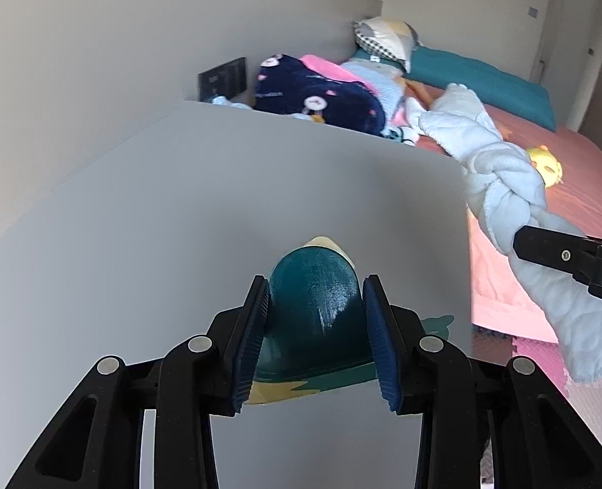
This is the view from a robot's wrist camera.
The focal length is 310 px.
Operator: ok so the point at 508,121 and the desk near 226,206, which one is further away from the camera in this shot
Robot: point at 508,121
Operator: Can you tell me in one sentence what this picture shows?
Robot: A black two-fingered gripper is at a dark green, rounded object over a plain grey surface, with a bed covered in pink bedding in the background.
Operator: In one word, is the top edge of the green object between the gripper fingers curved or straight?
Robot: Curved
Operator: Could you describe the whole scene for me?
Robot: In the foreground, a black gripper has its two fingers on either side of a glossy dark green object above a smooth grey surface. Behind it is a bed with pink bedding, a long teal cushion, a checked pillow and a pile of dark blue and pink fabrics. On the right, a twisted pale blue cloth hangs beside another black gripper part.
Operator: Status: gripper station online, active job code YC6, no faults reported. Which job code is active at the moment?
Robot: The active job code is YC6.
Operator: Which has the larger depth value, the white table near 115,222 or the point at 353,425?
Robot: white table near 115,222
